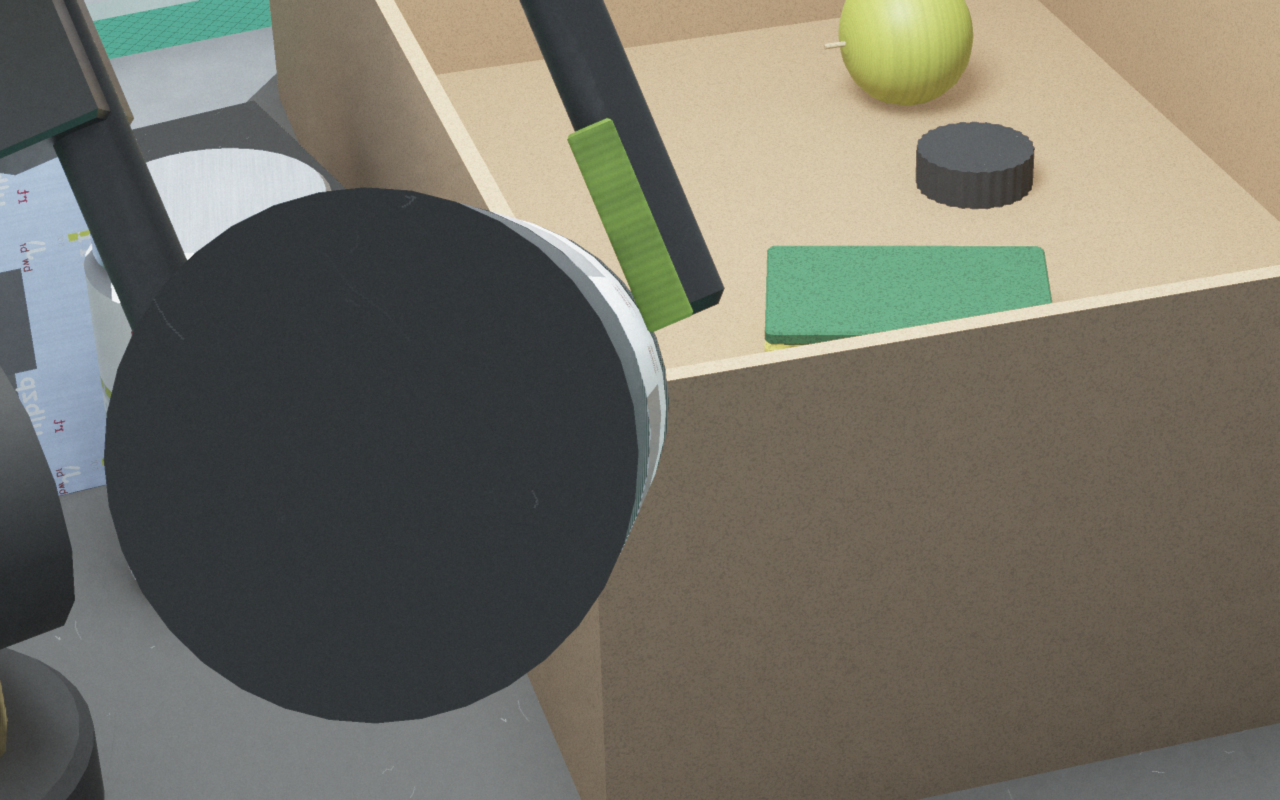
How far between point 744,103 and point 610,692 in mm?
555

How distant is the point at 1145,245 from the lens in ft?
3.877

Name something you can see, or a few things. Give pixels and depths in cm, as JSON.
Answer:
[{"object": "cap", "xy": [974, 165], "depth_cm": 121.2}]

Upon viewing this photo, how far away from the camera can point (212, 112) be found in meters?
1.118

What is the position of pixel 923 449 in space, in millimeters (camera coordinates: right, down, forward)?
(83, 15, 803)

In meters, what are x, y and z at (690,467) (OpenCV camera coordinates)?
(0.014, 0.019, 0.782)

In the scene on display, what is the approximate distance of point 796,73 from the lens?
1.345 metres

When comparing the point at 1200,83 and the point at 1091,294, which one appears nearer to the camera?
the point at 1091,294

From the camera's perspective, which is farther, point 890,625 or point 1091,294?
point 1091,294

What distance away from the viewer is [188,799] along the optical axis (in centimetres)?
88.0

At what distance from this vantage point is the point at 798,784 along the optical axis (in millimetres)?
854

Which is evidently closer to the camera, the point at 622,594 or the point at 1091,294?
the point at 622,594

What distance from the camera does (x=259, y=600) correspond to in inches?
12.08

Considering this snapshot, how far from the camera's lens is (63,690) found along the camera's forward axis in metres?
0.874

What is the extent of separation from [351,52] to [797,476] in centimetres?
37.0

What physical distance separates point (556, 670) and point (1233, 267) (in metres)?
0.423

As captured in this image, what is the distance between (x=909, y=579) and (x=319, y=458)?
53.5cm

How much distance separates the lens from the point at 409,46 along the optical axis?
3.181 ft
